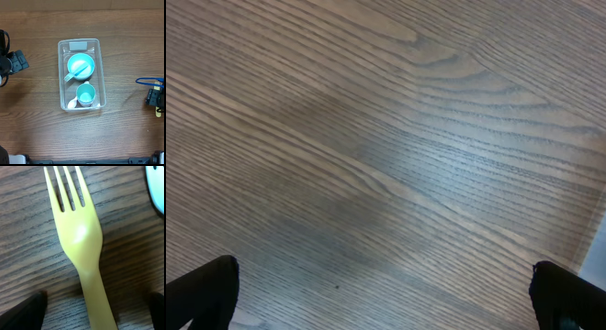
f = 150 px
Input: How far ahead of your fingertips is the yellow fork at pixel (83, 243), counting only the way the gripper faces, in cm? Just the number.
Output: 0.5
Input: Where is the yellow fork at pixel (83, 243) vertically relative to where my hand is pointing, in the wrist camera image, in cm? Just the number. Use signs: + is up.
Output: 3.8
